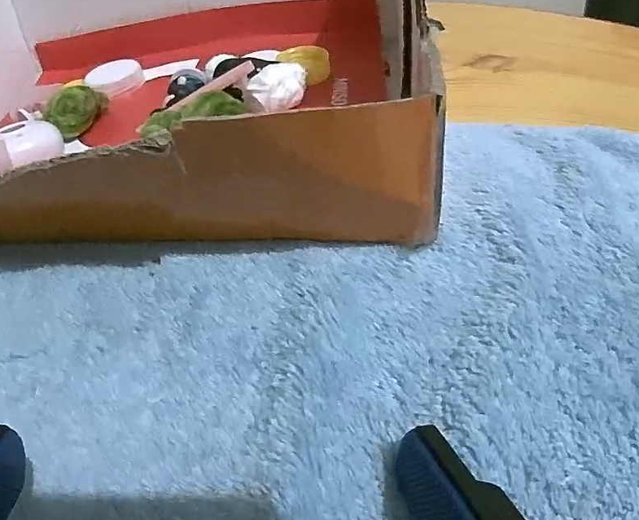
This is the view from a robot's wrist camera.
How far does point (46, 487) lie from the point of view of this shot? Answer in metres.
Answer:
around 0.111 metres
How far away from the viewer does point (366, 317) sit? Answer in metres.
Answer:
around 0.150 metres
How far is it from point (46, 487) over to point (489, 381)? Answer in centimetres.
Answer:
around 12.5 centimetres
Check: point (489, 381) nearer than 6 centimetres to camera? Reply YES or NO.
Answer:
NO
